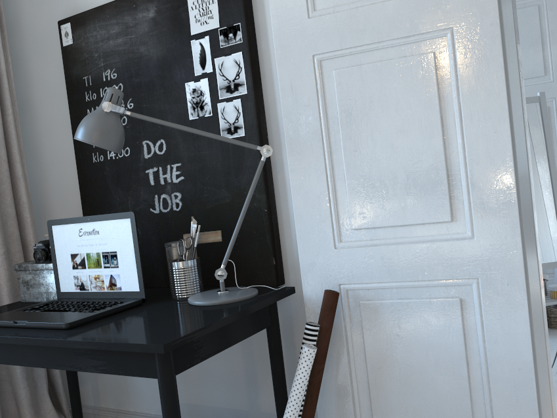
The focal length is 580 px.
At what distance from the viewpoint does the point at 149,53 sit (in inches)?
88.9

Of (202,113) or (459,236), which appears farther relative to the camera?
(202,113)

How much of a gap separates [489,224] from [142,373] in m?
1.03

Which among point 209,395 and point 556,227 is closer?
point 209,395

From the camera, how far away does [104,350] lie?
1576 millimetres

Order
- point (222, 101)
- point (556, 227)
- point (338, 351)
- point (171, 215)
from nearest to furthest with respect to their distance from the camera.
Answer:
point (338, 351)
point (222, 101)
point (171, 215)
point (556, 227)

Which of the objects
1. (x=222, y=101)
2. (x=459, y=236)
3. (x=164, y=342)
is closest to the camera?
(x=164, y=342)

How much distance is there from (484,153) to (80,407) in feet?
6.30

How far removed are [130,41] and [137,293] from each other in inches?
39.9

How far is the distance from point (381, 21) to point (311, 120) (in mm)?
356

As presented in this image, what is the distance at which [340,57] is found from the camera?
5.81ft

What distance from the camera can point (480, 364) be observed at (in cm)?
170

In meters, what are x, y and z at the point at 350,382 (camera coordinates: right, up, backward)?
(0.23, -0.55, -1.84)

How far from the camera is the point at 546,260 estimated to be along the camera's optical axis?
371 centimetres

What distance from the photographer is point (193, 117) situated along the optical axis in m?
2.18

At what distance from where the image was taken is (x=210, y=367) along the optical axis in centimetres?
233

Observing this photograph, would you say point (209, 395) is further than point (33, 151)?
No

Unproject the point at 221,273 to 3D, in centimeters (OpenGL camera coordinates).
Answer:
(-18, -21, -189)

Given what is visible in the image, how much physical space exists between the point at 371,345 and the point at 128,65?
1.43 metres

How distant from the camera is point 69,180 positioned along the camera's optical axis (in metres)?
2.64

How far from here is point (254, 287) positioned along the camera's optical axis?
2116 millimetres

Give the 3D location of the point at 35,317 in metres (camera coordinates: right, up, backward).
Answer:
(-0.76, -0.34, -1.82)

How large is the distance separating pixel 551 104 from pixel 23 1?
3.53m
